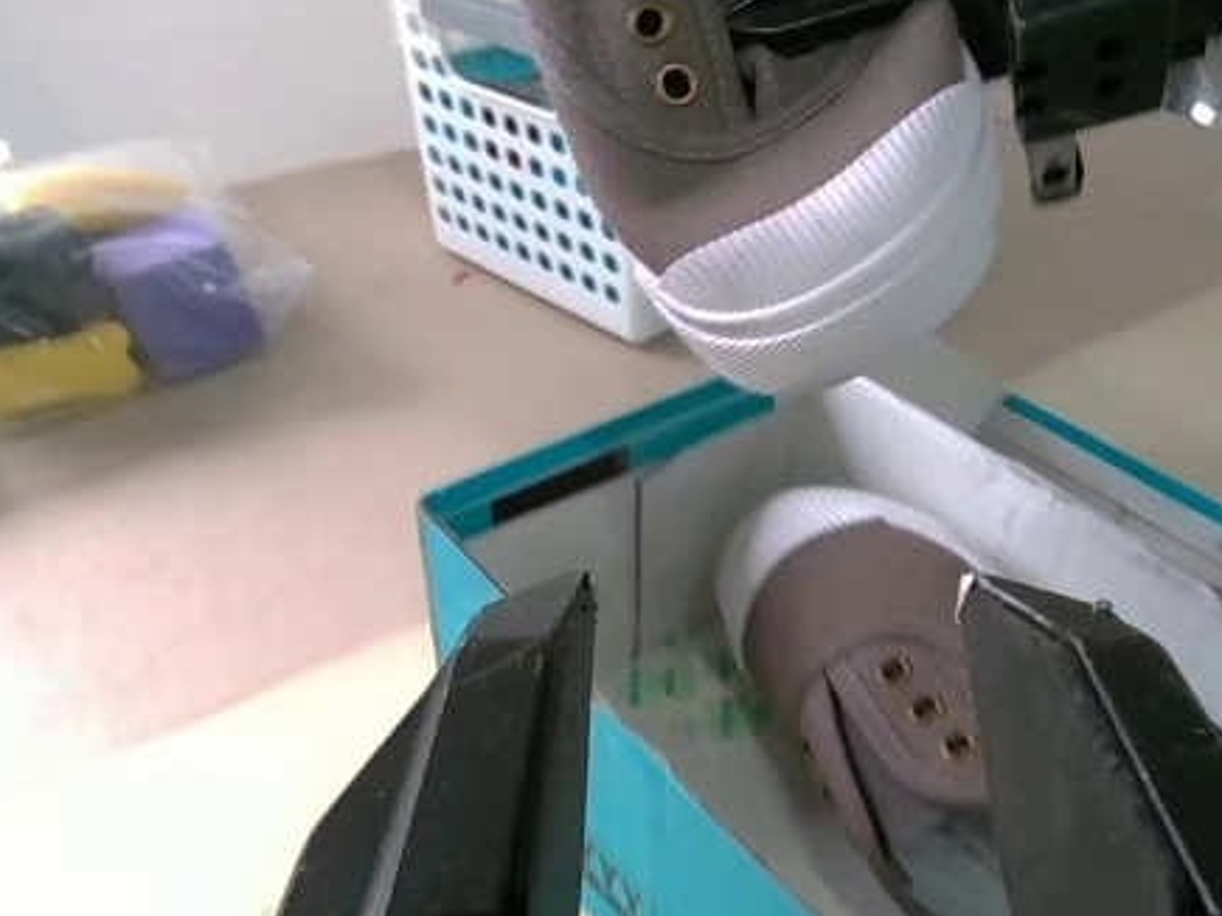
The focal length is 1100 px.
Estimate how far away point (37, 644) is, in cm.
32.8
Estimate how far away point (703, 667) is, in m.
0.315
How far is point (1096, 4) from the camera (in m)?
0.159
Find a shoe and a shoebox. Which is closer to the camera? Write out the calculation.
Shoe: pixel (804, 206), depth ≈ 16.5 cm
Shoebox: pixel (723, 878), depth ≈ 19.4 cm
Compare the depths: 16.5 < 19.4
Answer: shoe
